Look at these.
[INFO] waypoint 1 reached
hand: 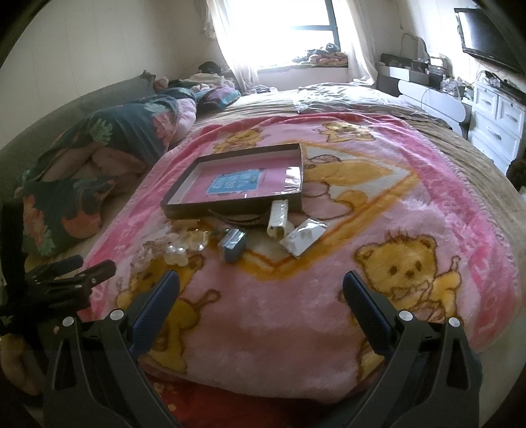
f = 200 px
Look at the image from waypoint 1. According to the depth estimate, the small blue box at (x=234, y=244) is 0.281 m from the camera.
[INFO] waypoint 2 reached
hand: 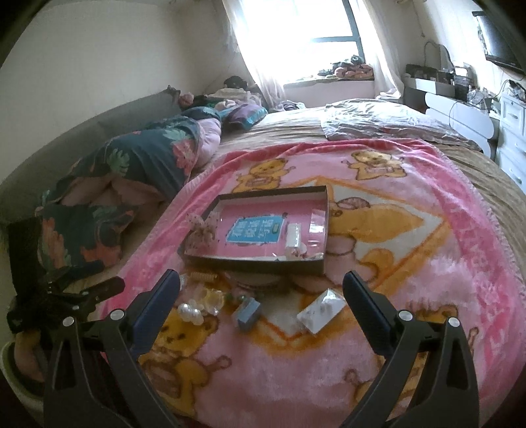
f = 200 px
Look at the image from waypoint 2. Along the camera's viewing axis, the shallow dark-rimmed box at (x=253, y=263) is 0.336 m out.
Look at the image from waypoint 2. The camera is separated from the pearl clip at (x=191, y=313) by 0.284 m.
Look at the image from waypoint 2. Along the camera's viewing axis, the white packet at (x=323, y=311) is 0.248 m out.
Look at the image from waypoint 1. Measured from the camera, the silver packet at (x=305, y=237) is 0.289 m away.
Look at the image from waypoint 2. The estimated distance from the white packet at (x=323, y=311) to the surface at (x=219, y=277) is 0.205 m.
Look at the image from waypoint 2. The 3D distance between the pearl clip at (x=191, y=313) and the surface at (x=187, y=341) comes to 0.049 m.
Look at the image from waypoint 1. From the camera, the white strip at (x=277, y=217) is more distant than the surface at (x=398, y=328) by 0.243 m.
